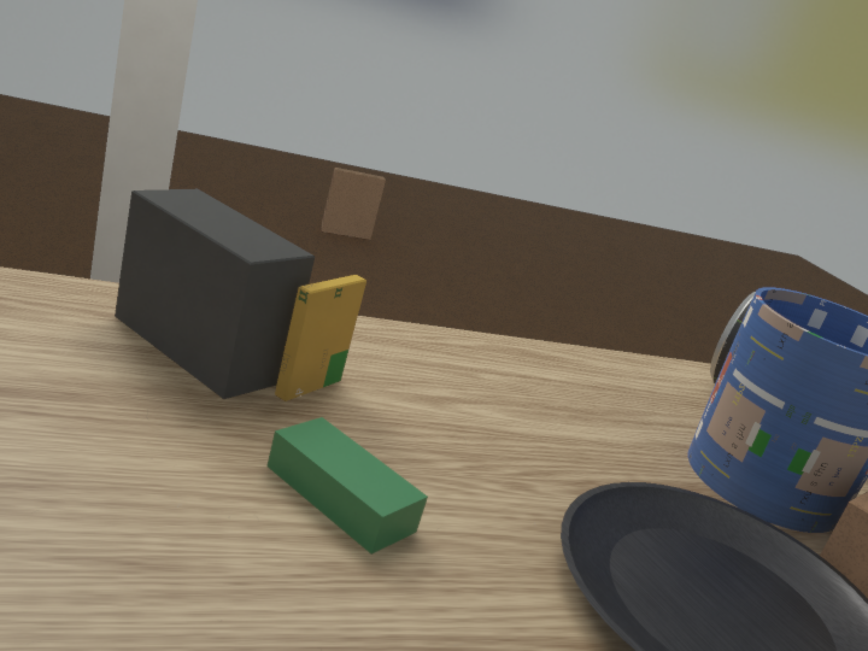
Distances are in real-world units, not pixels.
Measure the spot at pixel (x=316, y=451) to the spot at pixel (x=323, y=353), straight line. 8.3 cm
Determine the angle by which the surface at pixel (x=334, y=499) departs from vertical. 0°
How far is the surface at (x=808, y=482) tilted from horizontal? 88°
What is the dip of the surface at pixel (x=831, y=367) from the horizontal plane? 90°
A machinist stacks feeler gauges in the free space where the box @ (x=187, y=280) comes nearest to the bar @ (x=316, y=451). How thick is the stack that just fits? 5.1 cm
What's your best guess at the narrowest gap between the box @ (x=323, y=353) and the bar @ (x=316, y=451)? 4.1 cm
